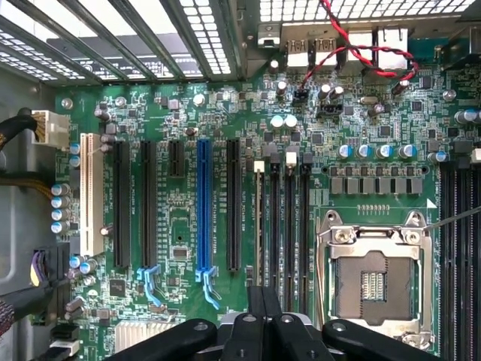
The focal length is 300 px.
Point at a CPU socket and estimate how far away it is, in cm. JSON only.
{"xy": [378, 276], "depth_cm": 20.1}
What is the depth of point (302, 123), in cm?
20.7
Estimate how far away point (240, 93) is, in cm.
21.0
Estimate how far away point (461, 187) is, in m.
0.193
